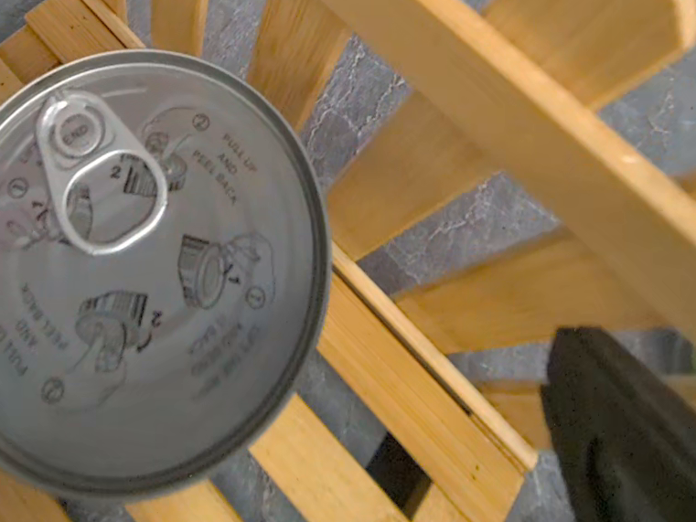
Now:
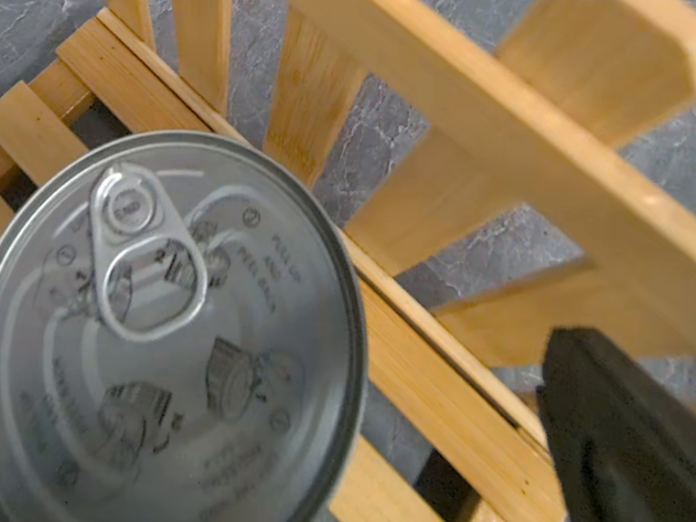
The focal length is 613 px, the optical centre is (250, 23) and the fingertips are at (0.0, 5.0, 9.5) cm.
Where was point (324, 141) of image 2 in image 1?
[297, 115]
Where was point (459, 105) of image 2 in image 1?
[443, 65]
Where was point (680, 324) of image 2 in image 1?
[648, 291]
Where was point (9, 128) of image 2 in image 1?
out of view
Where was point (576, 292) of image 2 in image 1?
[541, 266]
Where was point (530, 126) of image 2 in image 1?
[513, 83]
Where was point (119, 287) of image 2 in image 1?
[78, 207]
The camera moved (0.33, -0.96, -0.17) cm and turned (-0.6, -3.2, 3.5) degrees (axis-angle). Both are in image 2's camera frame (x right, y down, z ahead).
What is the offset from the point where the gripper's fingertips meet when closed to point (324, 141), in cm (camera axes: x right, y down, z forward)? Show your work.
Same point in image 1: (297, 115)
Lens distortion: small
With the camera's turn undone = (297, 115) rotated by (0.6, 3.2, -3.5) degrees = (337, 105)
Parallax in y = 105 - 141 = -36 px
Pixels from centre = 105 - 23 = 82 px
Depth = (focal length · move down - pixels from centre · move ahead) / parallax = (613 · (-0.96) - 82 · (-0.17)) / (-36) = (-588.48 - (-13.94)) / (-36) = -574.54 / (-36) = 16.0 cm
Right of the camera ≈ 1.9 cm
Down from the camera ≈ 2.9 cm
From the fingertips = (right, down, depth) - fingertips = (1.9, 2.9, 16.0) - (0.0, 5.0, 9.5) = (1.9, -2.1, 6.5) cm
Between the fingers? no
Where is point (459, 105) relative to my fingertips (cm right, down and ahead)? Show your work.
Same point in image 1: (443, 65)
Lens distortion: small
With the camera's turn undone = (443, 65) rotated by (0.6, 3.2, -3.5) degrees = (483, 46)
Parallax in y = 46 - 105 = -59 px
Pixels from centre = 46 - 23 = 23 px
Depth = (focal length · move down - pixels from centre · move ahead) / parallax = (613 · (-0.96) - 23 · (-0.17)) / (-59) = (-588.48 - (-3.91)) / (-59) = -584.57 / (-59) = 9.9 cm
Right of the camera = (x - centre x) · depth / focal length = (459 - 250) · 9.9 / 613 = 3.4 cm
Down from the camera = (y - centre y) · depth / focal length = (105 - 23) · 9.9 / 613 = 1.3 cm
From the fingertips = (right, down, depth) - fingertips = (3.4, 1.3, 9.9) - (0.0, 5.0, 9.5) = (3.4, -3.7, 0.4) cm
Between the fingers? no
